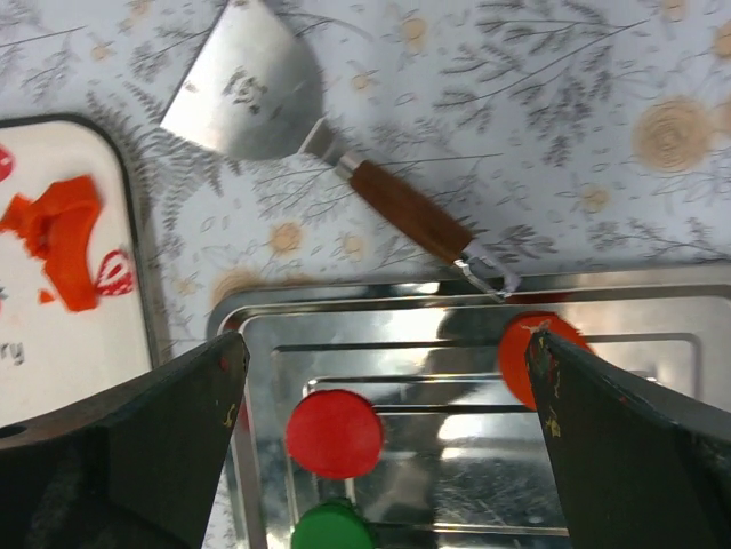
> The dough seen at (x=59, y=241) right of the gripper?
no
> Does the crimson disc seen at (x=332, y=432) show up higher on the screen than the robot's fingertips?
no
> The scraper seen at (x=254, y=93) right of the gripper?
no
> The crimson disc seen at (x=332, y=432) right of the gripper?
no
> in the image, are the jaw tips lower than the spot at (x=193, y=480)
no
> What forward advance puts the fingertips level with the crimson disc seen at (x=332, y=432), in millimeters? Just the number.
51
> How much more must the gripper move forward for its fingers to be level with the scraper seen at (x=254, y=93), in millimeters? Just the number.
191
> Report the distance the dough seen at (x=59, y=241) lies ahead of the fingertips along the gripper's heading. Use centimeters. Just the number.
15.4
